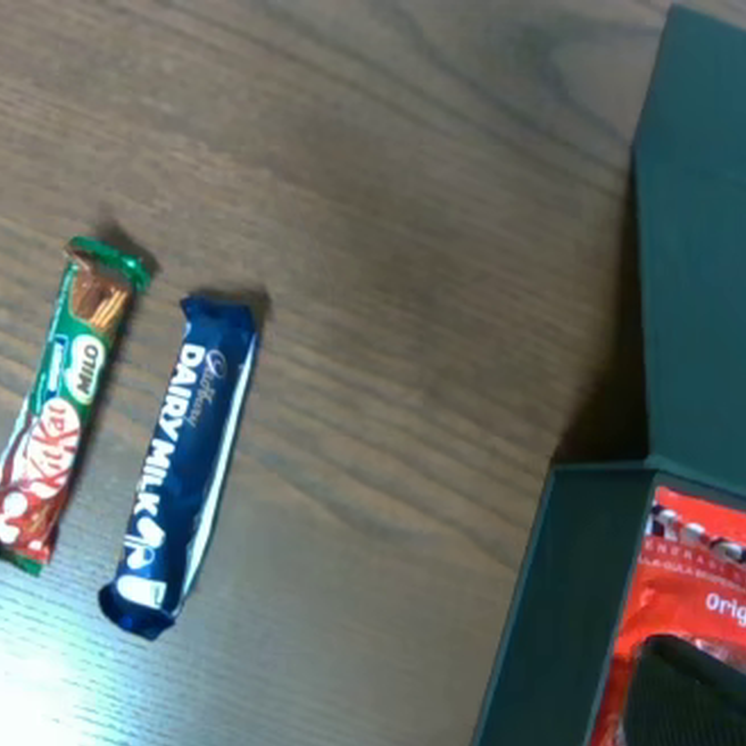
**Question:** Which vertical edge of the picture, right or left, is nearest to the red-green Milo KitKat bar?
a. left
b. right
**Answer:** a. left

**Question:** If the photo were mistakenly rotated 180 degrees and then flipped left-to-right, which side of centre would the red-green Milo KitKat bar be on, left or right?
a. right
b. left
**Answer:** b. left

